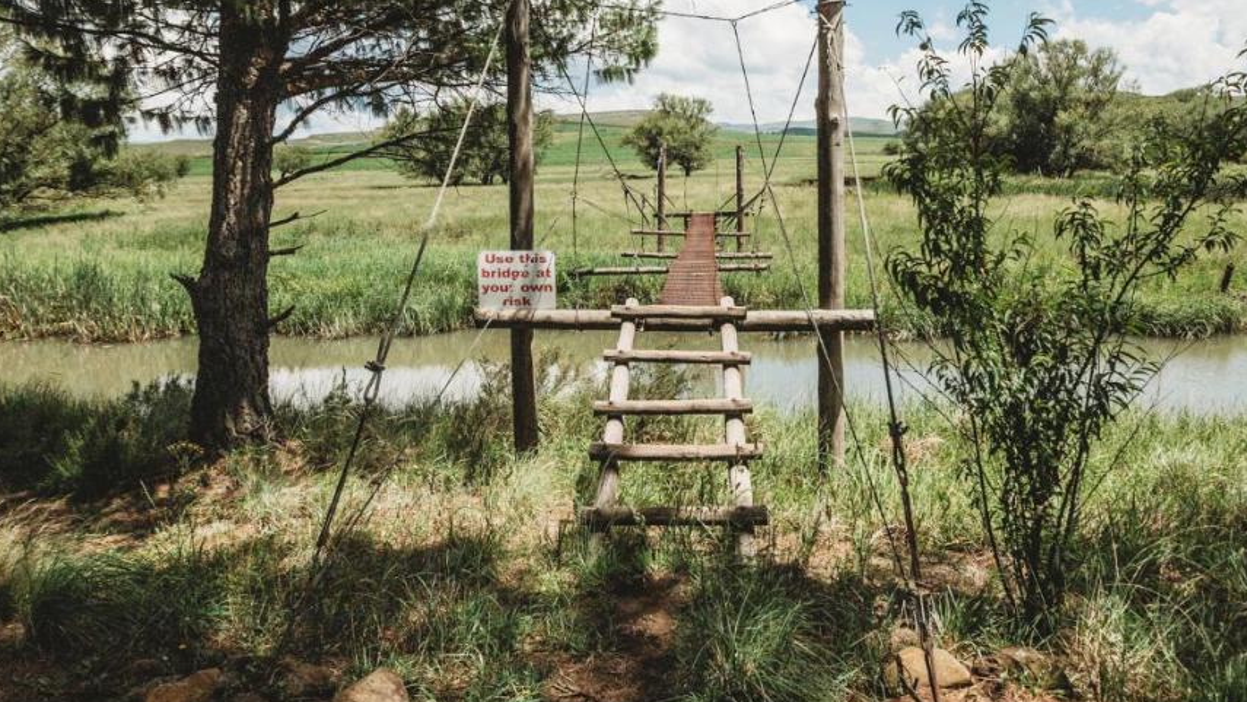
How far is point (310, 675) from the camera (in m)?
2.877
